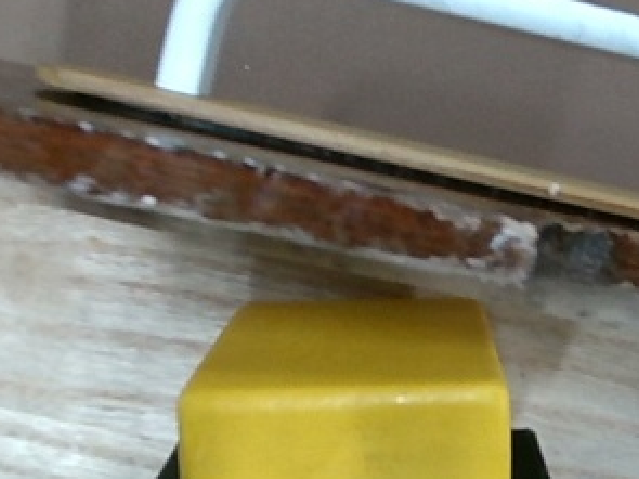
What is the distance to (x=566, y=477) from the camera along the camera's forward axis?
183mm

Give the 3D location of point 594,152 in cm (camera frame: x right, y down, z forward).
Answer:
(9.6, -3.0, 28.2)

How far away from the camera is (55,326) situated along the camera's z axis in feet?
0.593

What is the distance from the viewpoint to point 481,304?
0.175 meters

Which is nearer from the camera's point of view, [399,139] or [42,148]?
[42,148]

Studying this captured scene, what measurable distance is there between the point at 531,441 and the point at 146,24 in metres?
0.196

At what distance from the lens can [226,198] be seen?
0.353ft

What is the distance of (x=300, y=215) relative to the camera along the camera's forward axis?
107 mm

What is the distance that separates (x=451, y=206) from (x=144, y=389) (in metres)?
0.099

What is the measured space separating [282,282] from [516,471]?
0.201 feet

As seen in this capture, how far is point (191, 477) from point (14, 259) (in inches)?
2.76

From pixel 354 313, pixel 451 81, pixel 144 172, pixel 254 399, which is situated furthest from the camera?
pixel 451 81

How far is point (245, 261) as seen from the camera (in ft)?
0.573

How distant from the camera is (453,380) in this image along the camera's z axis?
128mm

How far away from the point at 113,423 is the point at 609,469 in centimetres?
10.7

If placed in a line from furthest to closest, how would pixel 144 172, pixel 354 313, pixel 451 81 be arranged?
pixel 451 81
pixel 354 313
pixel 144 172

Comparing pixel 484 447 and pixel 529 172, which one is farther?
pixel 529 172

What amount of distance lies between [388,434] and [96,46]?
0.202 m

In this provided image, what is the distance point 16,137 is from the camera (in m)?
0.108

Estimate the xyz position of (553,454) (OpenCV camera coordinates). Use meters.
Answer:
(0.051, 0.047, 0.182)

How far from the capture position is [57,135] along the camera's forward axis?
108 millimetres

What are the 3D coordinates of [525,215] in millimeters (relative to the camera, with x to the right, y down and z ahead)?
(28, -3, 111)

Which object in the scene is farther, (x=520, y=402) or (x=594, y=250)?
(x=520, y=402)
